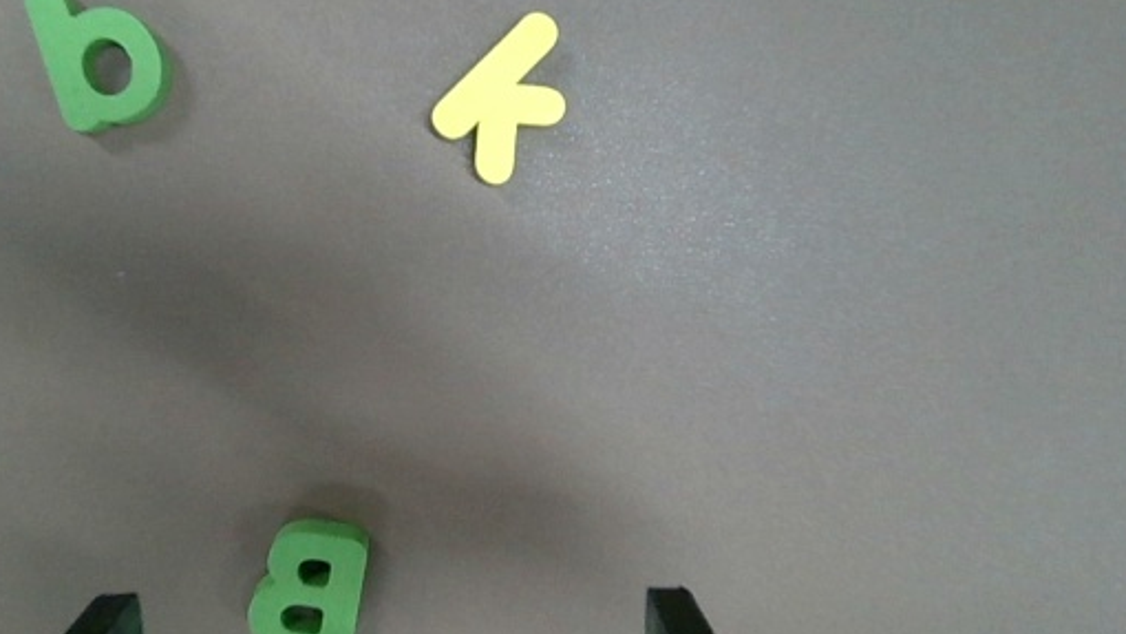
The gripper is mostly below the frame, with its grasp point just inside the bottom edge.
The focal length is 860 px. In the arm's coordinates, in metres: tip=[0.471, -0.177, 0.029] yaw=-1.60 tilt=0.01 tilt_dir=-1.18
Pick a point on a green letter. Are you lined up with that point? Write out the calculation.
Green letter: pixel (73, 34)
Spot straight below the gripper: (404, 537)
Error right in the image ≈ -0.067 m
Error up in the image ≈ 0.113 m
Image right, in the arm's axes = (cos(yaw), sin(yaw)) = (cos(-1.60), sin(-1.60)) = (-0.029, -1.000)
Image up, in the arm's axes = (-sin(yaw), cos(yaw)) = (1.000, -0.029)
Move = error right * image right + error up * image up = -0.067 * (-0.029, -1.000) + 0.113 * (1.000, -0.029) = (0.115, 0.064) m
New position = tip + move = (0.471, -0.177) + (0.115, 0.064) = (0.586, -0.113) m
Length of the move = sqrt(0.115^2 + 0.064^2) = 0.132 m
Lined up (within 0.02 m)? 0.132 >= 0.02, so no
